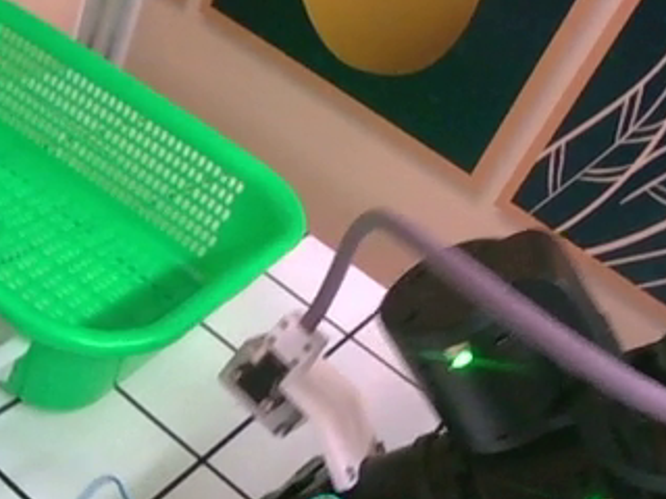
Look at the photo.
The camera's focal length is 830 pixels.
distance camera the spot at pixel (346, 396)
0.364 meters
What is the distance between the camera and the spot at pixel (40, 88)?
0.647 meters
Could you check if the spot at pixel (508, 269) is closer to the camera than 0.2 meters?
Nope
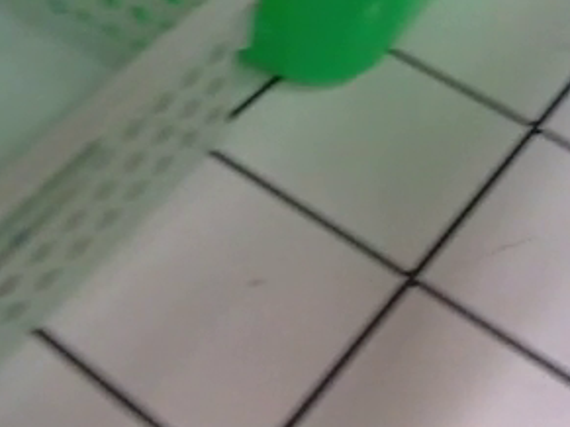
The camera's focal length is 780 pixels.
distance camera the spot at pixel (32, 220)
0.210 meters
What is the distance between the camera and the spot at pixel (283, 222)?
0.290 meters
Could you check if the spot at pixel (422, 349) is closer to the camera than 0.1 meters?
Nope
